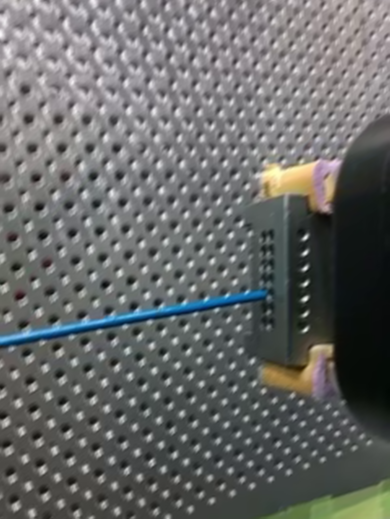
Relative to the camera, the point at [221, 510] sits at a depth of 15.9 inches.
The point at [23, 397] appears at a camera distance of 13.3 inches.
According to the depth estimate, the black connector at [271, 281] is 4.7 inches from the camera.
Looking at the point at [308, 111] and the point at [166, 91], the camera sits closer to the point at [166, 91].
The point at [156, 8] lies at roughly 15.2 inches from the camera.
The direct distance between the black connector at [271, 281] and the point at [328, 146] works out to 14.7 inches.
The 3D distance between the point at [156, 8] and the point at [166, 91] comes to 2.4 inches.
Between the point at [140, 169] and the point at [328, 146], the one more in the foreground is the point at [140, 169].
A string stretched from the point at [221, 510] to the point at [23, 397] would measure 7.7 inches.
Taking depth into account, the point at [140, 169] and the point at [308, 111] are 6.8 inches apart.
